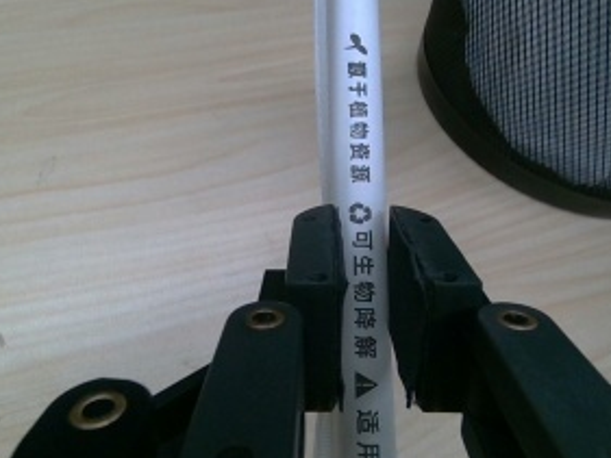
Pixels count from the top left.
Give me the depth of the long white paper-wrapped stick at x=351, y=70. A rough figure will do. Write numbers in words.
eleven centimetres

Give me the depth of pixel x=122, y=326. A rough figure will do. Write numbers in words.
nineteen centimetres

Give me the depth of pixel x=388, y=344. A rough figure will do. Write numbers in words.
nine centimetres

Give me the depth of pixel x=148, y=380. A rough figure will do. Write numbers in words.
eighteen centimetres

Give me the depth of pixel x=340, y=135. A rough figure will do. Write numbers in words.
ten centimetres

Give me the depth of pixel x=25, y=148. A rough figure will do. Write numbers in words.
twenty-three centimetres

In three-dimensional space, how far apart are the long white paper-wrapped stick at x=351, y=70 and pixel x=148, y=380? A rough figure will do. Write numbers in words.
fourteen centimetres

